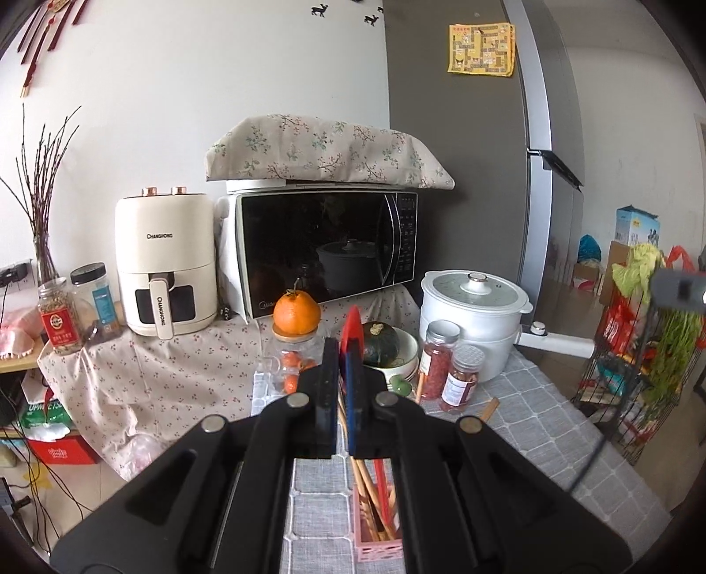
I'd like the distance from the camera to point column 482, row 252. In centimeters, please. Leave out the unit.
71.1

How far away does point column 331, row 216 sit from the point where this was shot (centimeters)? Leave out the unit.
55.0

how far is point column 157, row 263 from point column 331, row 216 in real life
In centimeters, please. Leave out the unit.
36.1

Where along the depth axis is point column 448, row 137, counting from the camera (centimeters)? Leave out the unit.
71.6

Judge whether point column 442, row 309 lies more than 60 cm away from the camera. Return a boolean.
False

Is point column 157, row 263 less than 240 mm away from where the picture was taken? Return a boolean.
False

